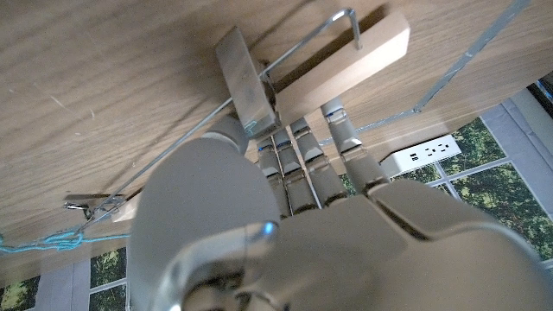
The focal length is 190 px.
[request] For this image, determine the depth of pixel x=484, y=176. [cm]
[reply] 55.4
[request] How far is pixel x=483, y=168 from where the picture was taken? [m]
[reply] 0.558
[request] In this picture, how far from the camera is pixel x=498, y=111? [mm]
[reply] 577
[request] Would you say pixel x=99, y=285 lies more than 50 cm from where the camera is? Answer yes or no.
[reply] yes
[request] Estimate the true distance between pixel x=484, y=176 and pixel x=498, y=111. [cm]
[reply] 19.1
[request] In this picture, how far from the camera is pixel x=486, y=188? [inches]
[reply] 21.6
